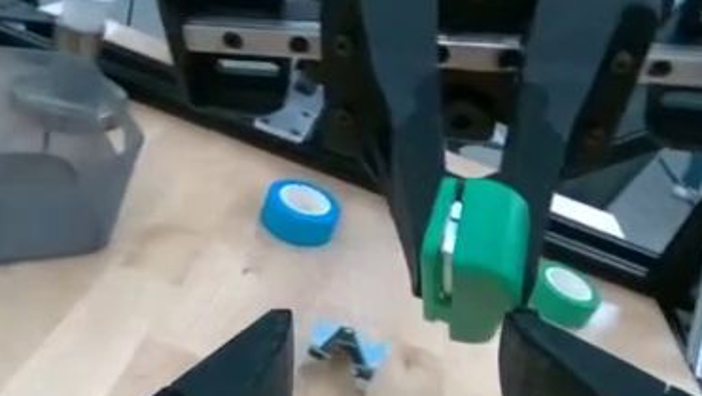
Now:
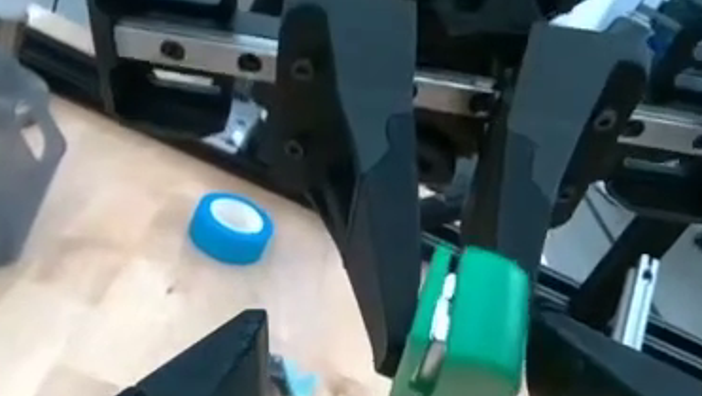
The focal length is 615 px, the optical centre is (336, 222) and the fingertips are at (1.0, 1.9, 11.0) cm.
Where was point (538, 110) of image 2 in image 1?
[550, 59]
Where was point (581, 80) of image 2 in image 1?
[590, 27]
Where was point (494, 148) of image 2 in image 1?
[516, 97]
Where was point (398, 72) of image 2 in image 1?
[422, 38]
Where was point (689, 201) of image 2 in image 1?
out of view
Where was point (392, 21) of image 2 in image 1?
out of view
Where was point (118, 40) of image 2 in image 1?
[186, 37]
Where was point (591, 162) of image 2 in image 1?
[614, 103]
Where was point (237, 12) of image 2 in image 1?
[285, 1]
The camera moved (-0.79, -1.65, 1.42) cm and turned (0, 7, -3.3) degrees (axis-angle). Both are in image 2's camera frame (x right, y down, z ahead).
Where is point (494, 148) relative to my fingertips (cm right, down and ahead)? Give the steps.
In image 1: (516, 97)
Lens distortion: small
Corrected for the turn = (516, 97) rotated by (0, -7, 3.3) degrees = (444, 109)
Shift in x = 444 - 494 = -50 px
Pixels from centre = 444 - 336 = 108 px
Depth = (focal length * move right - pixels from centre * move ahead) / shift = (615 * (-0.79) - 108 * 1.42) / (-50) = (-485.85 - 153.36) / (-50) = -639.21 / (-50) = 12.8 cm
Right of the camera = (x - centre x) * depth / focal length = (494 - 336) * 12.8 / 615 = 3.3 cm
Down from the camera = (y - centre y) * depth / focal length = (148 - 222) * 12.8 / 615 = -1.5 cm
From the fingertips = (right, down, depth) - fingertips = (3.3, -1.5, 12.8) - (1.0, 1.9, 11.0) = (2.3, -3.4, 1.8) cm
Between the fingers? no
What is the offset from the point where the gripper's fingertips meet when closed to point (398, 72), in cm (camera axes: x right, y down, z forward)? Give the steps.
In image 1: (422, 38)
Lens distortion: small
Corrected for the turn = (422, 38) rotated by (0, -7, 3.3) degrees = (357, 43)
Shift in x = 357 - 398 = -41 px
Pixels from centre = 357 - 336 = 21 px
Depth = (focal length * move right - pixels from centre * move ahead) / shift = (615 * (-0.79) - 21 * 1.42) / (-41) = (-485.85 - 29.82) / (-41) = -515.67 / (-41) = 12.6 cm
Right of the camera = (x - centre x) * depth / focal length = (398 - 336) * 12.6 / 615 = 1.3 cm
Down from the camera = (y - centre y) * depth / focal length = (72 - 222) * 12.6 / 615 = -3.1 cm
From the fingertips = (right, down, depth) - fingertips = (1.3, -3.1, 12.6) - (1.0, 1.9, 11.0) = (0.3, -5.0, 1.6) cm
Between the fingers? no
